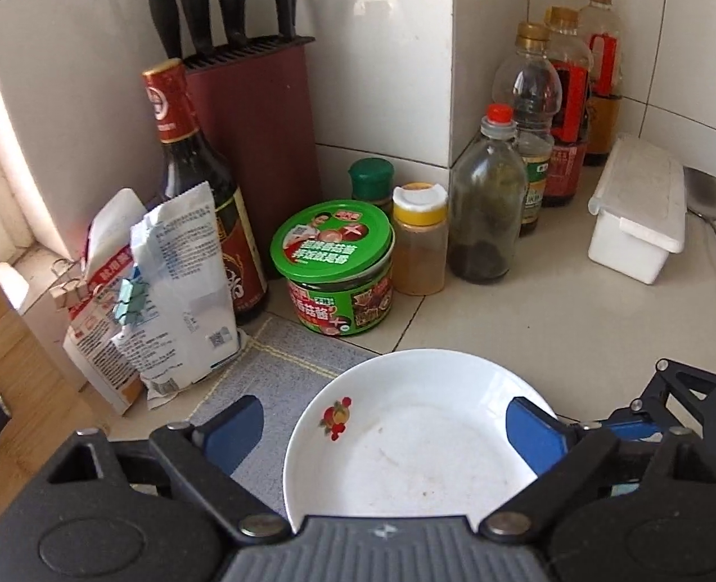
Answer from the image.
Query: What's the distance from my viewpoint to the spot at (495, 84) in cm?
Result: 36.5
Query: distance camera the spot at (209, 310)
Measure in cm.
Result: 31.8
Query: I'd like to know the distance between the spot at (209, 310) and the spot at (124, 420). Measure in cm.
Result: 13.3
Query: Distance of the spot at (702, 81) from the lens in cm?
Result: 45.5
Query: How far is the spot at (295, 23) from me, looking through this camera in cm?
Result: 33.6
